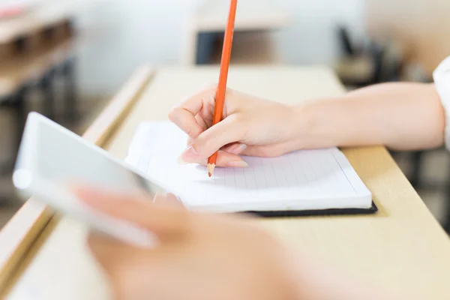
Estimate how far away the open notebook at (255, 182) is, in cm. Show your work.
Edges: (124, 158), (372, 198)
Physical size ≈ 18.5 cm
Size in the image = √((372 − 124)² + (198 − 158)²) = 251 px
Focal length ≈ 900 px
Distance from the camera = focal length × physical size ÷ size in the image = 900 × 18.5 ÷ 251 = 66.3 cm
